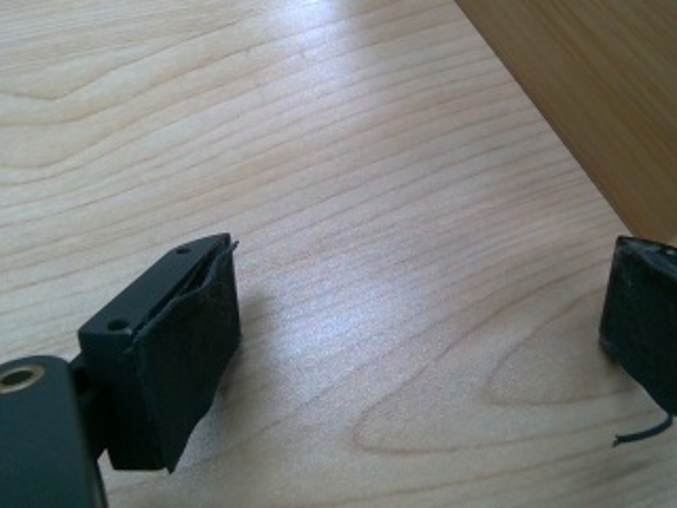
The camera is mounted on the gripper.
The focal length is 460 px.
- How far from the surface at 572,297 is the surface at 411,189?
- Somewhere around 46 millimeters.
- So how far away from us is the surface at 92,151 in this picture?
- 128 millimeters from the camera.
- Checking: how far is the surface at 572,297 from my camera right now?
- It's about 101 millimeters away.
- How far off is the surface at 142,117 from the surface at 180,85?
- Roughly 15 millimeters in a straight line.
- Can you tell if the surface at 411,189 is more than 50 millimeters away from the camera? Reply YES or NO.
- YES.
